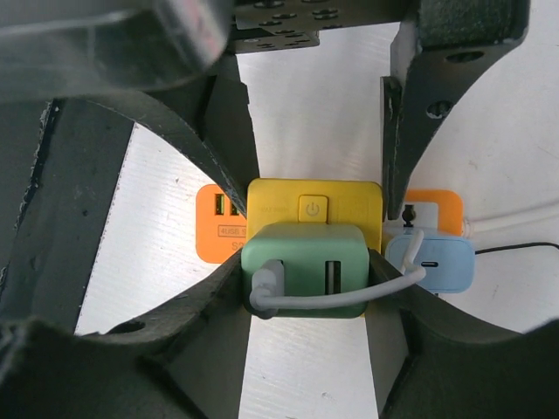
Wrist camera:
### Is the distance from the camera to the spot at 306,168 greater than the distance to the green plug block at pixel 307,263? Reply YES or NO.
YES

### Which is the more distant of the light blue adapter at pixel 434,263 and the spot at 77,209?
the spot at 77,209

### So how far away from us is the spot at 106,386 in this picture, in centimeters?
5.1cm

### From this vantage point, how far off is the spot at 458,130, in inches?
9.2in

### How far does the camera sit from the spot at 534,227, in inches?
9.0in

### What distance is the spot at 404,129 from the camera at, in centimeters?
11.6cm

